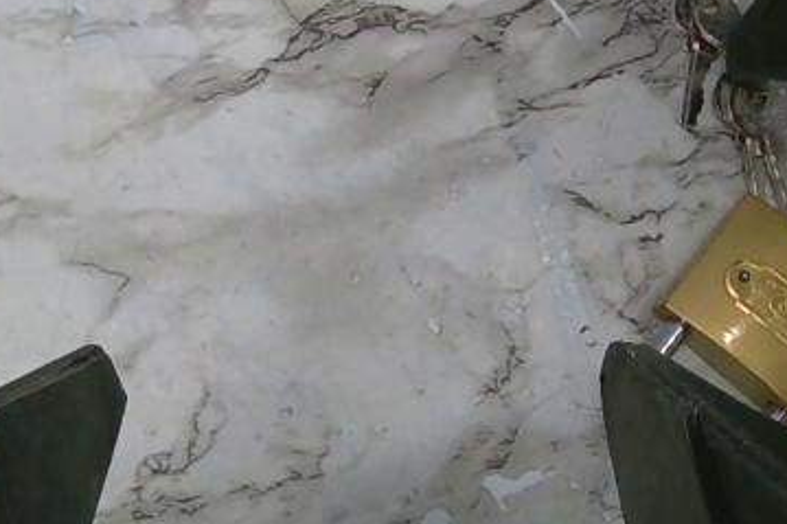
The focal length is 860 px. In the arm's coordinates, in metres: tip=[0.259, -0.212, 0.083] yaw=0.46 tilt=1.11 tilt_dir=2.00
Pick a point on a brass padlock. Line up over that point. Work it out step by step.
Brass padlock: pixel (774, 310)
Where the gripper would land: (350, 394)
Offset right in the picture ≈ 0.104 m
Offset up in the picture ≈ 0.019 m
Picture right, in the arm's axes = (cos(yaw), sin(yaw)) = (cos(0.46), sin(0.46)) = (0.896, 0.444)
Picture up, in the arm's axes = (-sin(yaw), cos(yaw)) = (-0.444, 0.896)
Move = offset right · picture right + offset up · picture up = 0.104 · (0.896, 0.444) + 0.019 · (-0.444, 0.896) = (0.085, 0.063) m
Goal = tip + move = (0.259, -0.212) + (0.085, 0.063) = (0.344, -0.149) m
Length of the move = √(0.085² + 0.063²) = 0.106 m
Lined up before moving (within 0.02 m)? 0.106 ≥ 0.02, so no
